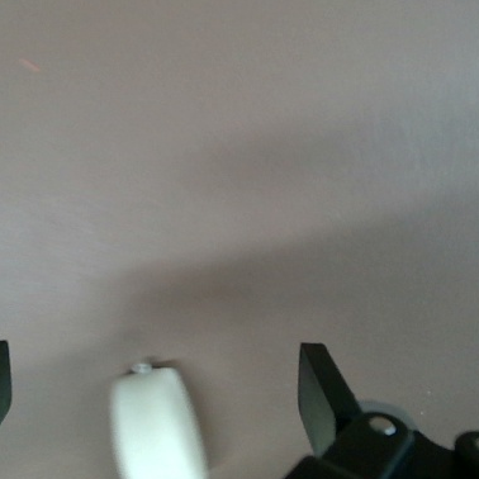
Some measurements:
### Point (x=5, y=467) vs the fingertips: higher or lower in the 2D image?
lower

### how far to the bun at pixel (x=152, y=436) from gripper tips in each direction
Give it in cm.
left: 0.5, then down: 6.3, then forward: 6.3

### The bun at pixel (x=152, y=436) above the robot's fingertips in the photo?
no

